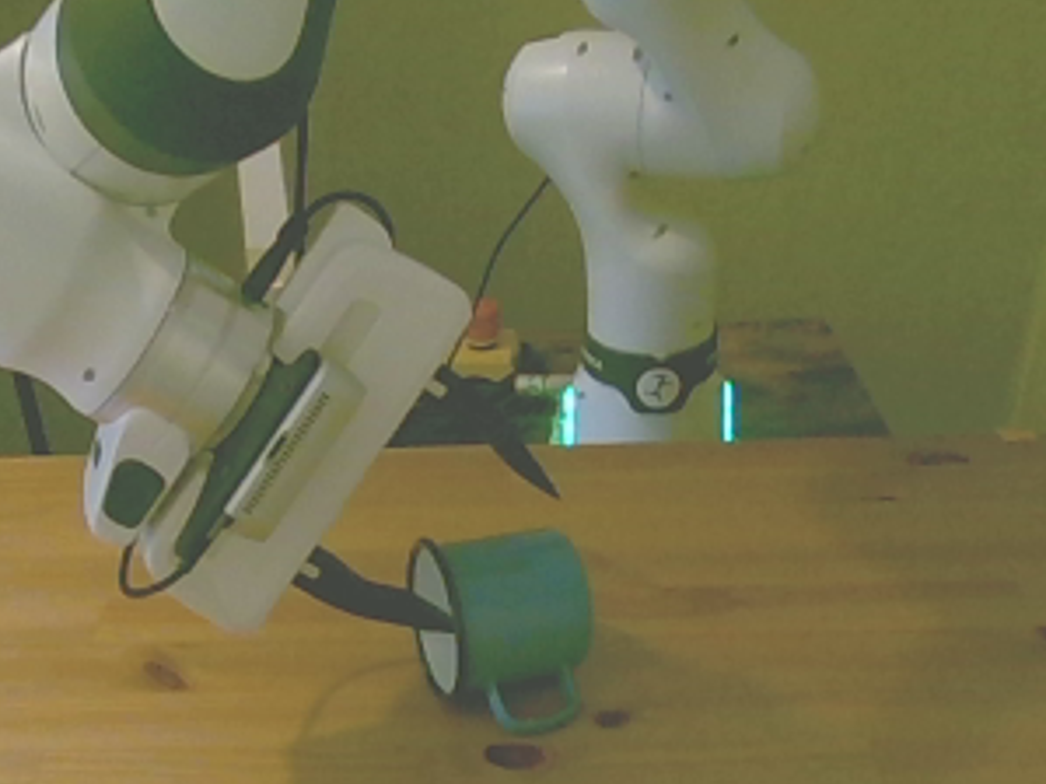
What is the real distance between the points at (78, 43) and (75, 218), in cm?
7.9
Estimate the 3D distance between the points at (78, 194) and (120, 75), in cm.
8.0
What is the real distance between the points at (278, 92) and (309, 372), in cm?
14.2
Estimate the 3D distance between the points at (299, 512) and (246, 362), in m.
0.086
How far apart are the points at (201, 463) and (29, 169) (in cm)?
14.6
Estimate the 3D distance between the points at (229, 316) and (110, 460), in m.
0.084
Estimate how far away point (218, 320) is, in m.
0.592
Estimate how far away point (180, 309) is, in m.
0.582
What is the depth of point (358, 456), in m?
0.650
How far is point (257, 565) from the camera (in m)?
0.656
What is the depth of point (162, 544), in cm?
63.1
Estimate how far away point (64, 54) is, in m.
0.521
